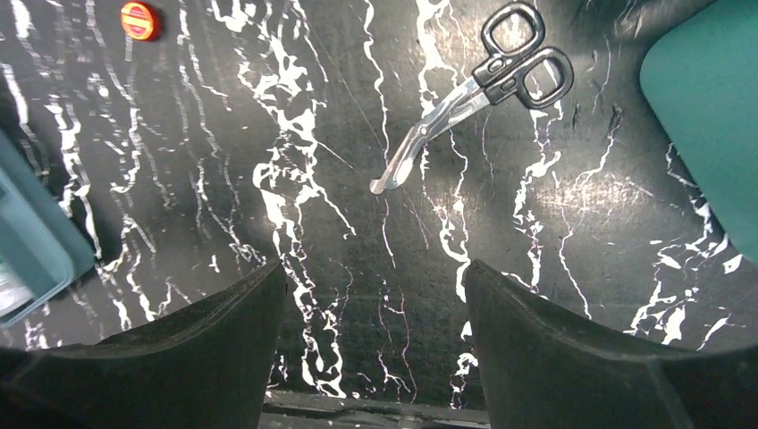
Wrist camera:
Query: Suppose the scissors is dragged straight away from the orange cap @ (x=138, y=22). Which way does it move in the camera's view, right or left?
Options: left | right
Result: right
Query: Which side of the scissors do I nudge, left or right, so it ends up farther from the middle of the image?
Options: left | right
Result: left
